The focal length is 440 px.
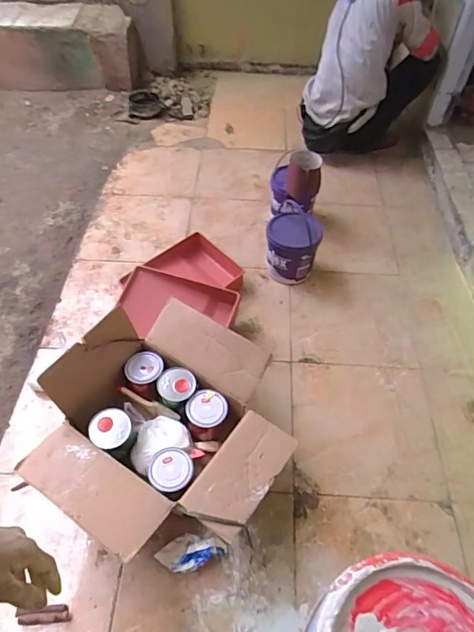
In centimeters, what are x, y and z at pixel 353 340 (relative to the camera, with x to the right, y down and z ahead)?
(37.7, 7.8, 142.2)

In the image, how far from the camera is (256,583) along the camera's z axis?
993mm

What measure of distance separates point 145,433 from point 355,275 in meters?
0.95

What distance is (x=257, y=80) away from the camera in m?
2.59

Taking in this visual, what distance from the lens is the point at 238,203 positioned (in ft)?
6.21

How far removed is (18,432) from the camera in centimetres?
121.4

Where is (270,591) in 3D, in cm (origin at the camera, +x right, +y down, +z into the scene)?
(7.5, 62.6, 98.1)

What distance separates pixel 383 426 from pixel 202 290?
676 mm

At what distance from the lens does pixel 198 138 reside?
220.3 cm

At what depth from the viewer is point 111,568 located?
100.8cm

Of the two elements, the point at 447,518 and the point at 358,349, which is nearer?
the point at 447,518

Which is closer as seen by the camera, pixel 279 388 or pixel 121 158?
pixel 279 388

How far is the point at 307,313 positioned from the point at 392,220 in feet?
2.17

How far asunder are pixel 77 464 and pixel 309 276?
1004 mm

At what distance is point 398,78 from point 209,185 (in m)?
0.92

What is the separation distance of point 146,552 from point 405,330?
103.3cm

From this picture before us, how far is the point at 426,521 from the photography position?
108.2 cm

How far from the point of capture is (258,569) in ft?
3.31

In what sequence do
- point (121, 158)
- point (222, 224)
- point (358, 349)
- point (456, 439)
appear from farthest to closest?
point (121, 158)
point (222, 224)
point (358, 349)
point (456, 439)

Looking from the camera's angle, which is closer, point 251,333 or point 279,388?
point 279,388

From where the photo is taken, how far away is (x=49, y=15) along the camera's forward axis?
89.72 inches

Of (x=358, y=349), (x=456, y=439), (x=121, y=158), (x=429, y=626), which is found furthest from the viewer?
(x=121, y=158)

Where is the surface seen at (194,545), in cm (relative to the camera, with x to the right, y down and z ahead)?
(-9.9, 53.0, 99.6)
